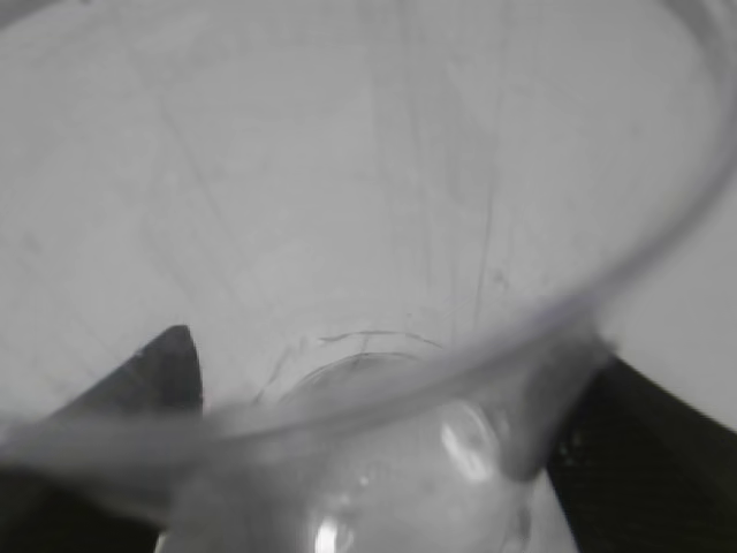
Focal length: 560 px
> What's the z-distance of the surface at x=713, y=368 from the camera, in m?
0.117 meters.
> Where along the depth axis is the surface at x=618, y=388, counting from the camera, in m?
0.092 meters.
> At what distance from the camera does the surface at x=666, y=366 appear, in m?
0.118 meters.
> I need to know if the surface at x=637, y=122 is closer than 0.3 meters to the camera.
Yes.
